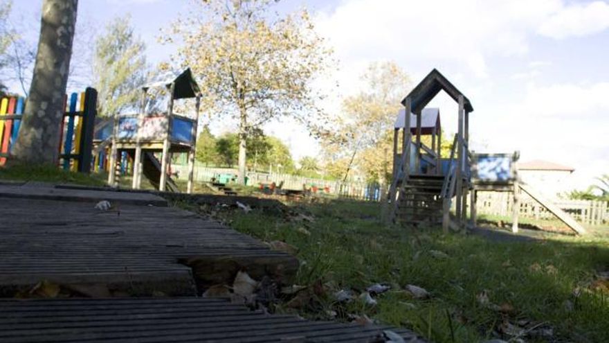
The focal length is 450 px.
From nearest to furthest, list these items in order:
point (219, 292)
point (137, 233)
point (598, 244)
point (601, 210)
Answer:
point (219, 292) → point (137, 233) → point (598, 244) → point (601, 210)

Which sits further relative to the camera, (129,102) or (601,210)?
(129,102)

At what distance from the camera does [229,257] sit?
5.51 ft

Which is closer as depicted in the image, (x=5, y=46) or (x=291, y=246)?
(x=291, y=246)

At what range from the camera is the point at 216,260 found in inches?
65.3

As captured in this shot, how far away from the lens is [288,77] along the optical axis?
87.0 feet

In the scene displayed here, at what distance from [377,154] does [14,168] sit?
117 feet

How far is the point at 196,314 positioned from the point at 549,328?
6.15 ft

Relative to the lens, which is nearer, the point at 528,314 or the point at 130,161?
the point at 528,314

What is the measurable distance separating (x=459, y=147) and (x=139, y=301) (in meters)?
11.4

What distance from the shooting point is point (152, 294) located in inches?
53.6

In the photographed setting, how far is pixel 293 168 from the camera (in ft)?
210

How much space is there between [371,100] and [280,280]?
38.8 meters

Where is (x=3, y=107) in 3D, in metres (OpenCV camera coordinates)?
(-6.37, -1.35, 9.59)

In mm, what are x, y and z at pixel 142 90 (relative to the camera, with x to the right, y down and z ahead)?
(-5841, -2927, 16391)

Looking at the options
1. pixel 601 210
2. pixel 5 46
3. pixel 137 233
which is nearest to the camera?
pixel 137 233

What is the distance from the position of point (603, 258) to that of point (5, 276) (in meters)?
6.48

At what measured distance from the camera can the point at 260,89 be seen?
26.5 metres

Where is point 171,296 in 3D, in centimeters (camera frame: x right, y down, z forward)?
(-40, 38, 138)

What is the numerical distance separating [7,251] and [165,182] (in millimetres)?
15114

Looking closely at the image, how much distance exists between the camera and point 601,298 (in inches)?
111

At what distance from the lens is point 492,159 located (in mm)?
14578

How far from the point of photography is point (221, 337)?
100 centimetres
